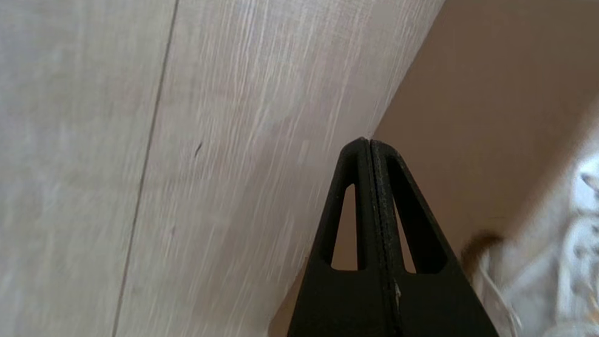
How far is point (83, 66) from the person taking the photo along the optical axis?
8.08 inches

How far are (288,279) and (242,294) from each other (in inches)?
1.33

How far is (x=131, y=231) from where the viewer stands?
247mm

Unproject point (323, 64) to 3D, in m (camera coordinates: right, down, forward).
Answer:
(0.014, -0.061, 0.229)

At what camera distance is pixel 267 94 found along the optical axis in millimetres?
230

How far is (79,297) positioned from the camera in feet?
0.84

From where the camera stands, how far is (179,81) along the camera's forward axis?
21.7 centimetres

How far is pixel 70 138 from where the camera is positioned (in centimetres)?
21.8

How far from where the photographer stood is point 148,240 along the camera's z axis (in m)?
0.25

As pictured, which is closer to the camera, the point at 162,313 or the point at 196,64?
the point at 196,64

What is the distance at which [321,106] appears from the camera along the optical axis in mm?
239

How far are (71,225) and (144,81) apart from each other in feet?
0.31

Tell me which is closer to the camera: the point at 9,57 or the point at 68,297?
the point at 9,57

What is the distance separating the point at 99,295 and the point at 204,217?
0.272ft

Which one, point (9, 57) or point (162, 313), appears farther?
point (162, 313)

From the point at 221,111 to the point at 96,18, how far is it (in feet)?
0.24

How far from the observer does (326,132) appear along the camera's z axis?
0.806 feet

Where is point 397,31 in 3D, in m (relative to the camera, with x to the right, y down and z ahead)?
(0.058, -0.081, 0.229)

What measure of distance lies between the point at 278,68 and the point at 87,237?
5.86 inches

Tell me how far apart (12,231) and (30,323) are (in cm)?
6.6

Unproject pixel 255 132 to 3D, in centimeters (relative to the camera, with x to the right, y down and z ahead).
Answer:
(-2.6, -2.1, 23.8)
